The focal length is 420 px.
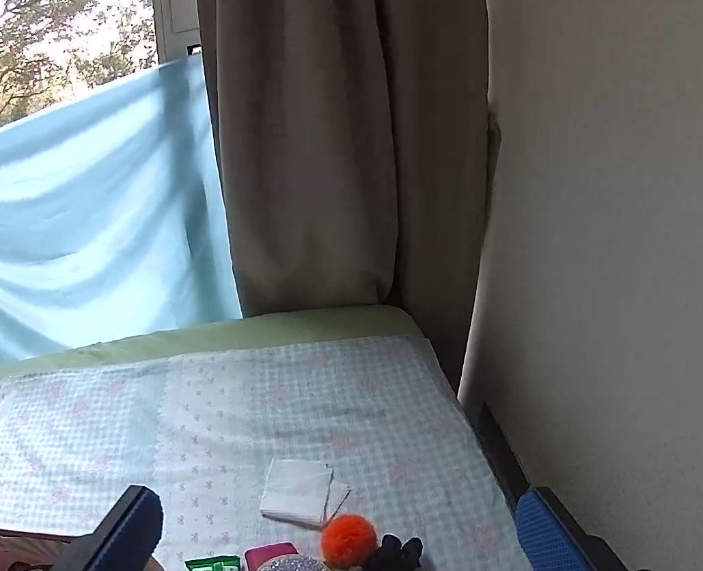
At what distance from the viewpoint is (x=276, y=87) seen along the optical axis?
2.431 feet

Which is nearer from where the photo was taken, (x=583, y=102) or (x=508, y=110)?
(x=583, y=102)

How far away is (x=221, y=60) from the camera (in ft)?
2.278

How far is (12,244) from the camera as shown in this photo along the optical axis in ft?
3.036

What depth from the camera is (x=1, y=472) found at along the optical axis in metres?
0.555

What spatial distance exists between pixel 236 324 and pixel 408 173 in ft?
1.672

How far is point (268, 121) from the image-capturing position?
2.539ft

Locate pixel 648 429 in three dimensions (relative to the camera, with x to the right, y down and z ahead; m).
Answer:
(0.403, 0.168, 0.436)

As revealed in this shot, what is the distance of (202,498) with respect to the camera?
1.810 ft

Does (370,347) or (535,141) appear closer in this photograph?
(535,141)

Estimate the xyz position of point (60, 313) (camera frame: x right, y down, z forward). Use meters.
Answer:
(-0.882, 0.042, 1.058)

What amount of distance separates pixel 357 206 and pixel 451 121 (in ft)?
0.868

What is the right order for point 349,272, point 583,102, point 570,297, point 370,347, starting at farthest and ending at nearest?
point 349,272, point 370,347, point 570,297, point 583,102

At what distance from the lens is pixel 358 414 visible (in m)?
0.693

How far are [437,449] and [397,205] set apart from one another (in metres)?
0.514

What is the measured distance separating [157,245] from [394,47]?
0.773 meters

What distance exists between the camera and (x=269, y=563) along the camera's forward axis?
417 millimetres

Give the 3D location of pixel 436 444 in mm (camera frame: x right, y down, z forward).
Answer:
(138, 251, 629)

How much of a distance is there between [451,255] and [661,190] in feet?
1.799

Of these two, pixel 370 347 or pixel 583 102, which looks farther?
pixel 370 347

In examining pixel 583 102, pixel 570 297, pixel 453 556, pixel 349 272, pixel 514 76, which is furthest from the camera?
pixel 349 272

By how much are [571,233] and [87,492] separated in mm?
908

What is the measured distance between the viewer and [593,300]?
563 millimetres
